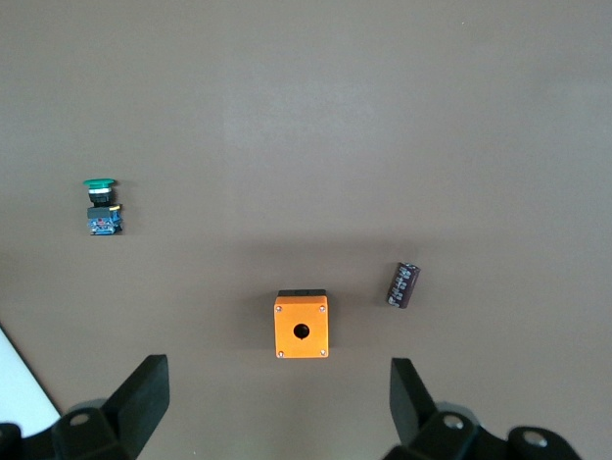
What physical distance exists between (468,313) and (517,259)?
10.7 cm

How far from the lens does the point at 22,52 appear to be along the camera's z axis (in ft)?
1.71

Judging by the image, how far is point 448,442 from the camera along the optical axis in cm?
9.6

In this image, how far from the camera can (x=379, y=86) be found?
518mm

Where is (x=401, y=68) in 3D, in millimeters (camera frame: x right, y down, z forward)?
(131, -220, 513)

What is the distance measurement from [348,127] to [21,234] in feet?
1.68

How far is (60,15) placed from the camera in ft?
1.68

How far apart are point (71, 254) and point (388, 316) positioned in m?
0.49

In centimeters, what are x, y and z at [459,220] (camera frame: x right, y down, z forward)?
(22.3, -1.4, 54.7)

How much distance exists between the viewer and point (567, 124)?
520mm

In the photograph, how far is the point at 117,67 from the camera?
0.52m

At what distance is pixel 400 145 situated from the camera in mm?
531

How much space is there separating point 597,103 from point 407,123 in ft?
0.86

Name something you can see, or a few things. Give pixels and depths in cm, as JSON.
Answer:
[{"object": "orange box", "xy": [302, 325], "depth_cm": 52.4}]

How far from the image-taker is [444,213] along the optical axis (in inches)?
21.48

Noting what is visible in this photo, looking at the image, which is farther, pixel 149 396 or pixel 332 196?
pixel 332 196

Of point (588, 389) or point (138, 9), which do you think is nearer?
point (138, 9)

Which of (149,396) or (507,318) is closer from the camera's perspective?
(149,396)
